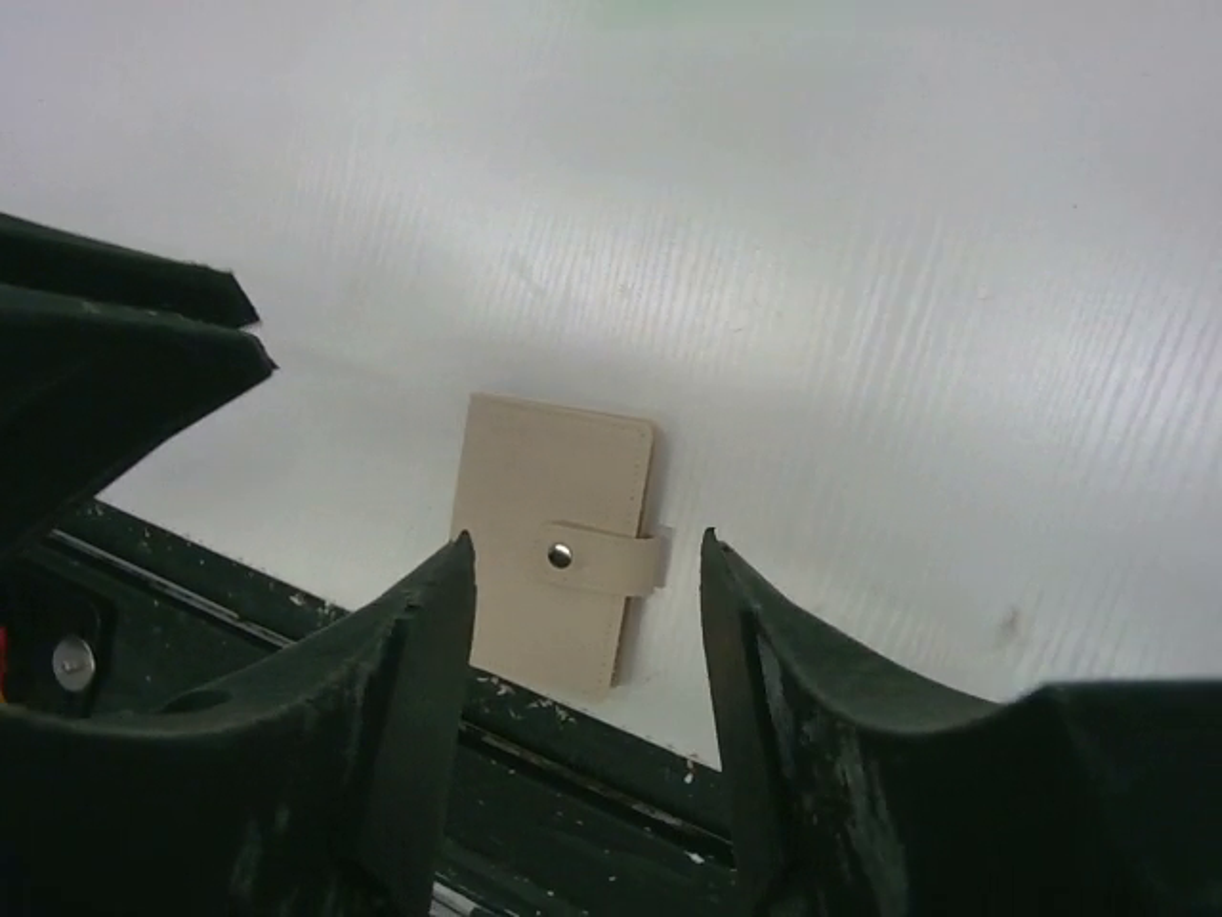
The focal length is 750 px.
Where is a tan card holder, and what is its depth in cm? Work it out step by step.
Position in the image: (554, 478)
Edges: (534, 687), (576, 411)
Size in pixels = √((576 - 534)² + (687 - 411)²) = 279 px
Actual size ≈ 11.0 cm
Distance = focal length · actual size / size in pixels = 750 · 11.0 / 279 = 29.6 cm
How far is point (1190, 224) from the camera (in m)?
0.223
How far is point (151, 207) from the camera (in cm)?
36.6
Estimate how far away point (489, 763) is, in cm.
30.7
